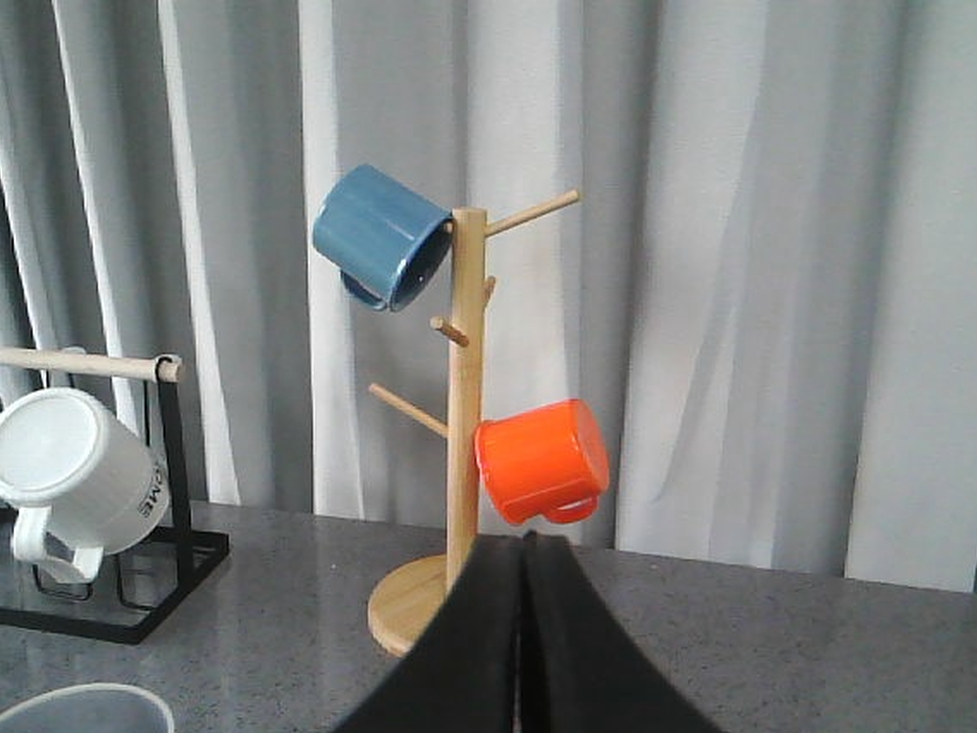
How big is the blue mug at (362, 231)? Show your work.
Actual size ≈ 8.1 cm
Endpoints: (324, 208), (432, 273)
Size in pixels = sqrt((432 - 324)^2 + (273 - 208)^2) = 126 px
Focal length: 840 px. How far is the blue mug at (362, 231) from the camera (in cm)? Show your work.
Depth = focal length * actual size / size in pixels = 840 * 8.1 / 126 = 54.0 cm
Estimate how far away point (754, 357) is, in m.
0.641
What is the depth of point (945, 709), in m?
0.538
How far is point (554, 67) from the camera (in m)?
0.609
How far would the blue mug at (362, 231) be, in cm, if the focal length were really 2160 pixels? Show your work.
Depth = focal length * actual size / size in pixels = 2160 * 8.1 / 126 = 138.9 cm
